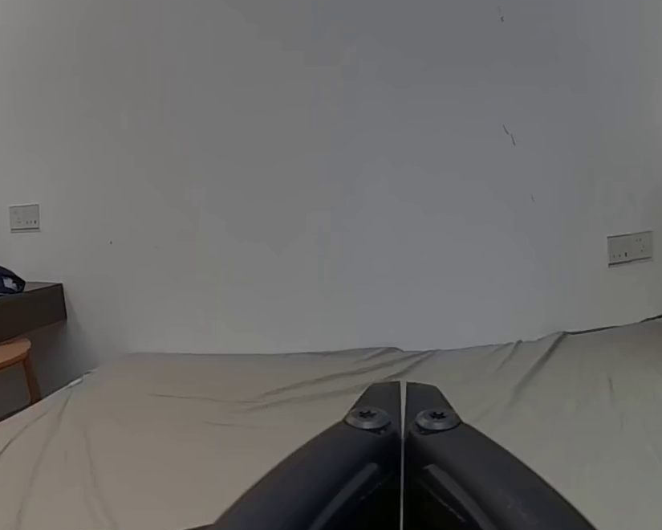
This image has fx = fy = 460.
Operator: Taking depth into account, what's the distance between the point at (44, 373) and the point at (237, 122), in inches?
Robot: As the crow flies, the point at (44, 373) to the point at (237, 122) is 50.4 in.
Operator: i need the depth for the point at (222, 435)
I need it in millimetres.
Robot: Measured from the camera, the point at (222, 435) is 946 mm away.
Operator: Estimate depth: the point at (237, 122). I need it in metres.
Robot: In this image, the depth of the point at (237, 122) is roughly 1.396 m.
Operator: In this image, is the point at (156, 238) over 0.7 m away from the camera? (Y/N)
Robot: Y
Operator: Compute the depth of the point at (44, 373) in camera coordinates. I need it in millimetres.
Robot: The z-distance from the camera to the point at (44, 373) is 1639 mm.
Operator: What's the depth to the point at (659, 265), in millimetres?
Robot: The point at (659, 265) is at a depth of 1255 mm.
